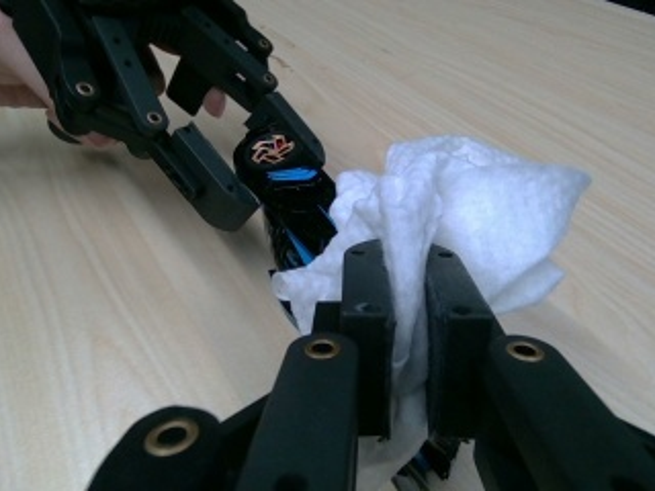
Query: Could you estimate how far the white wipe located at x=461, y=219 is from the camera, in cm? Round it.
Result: 10
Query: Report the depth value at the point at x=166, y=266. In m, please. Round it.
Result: 0.22
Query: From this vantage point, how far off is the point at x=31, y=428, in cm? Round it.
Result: 17
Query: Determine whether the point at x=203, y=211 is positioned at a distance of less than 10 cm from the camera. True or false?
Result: false
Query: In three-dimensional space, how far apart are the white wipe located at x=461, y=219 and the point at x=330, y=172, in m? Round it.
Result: 0.16
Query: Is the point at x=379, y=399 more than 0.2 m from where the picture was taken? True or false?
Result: false
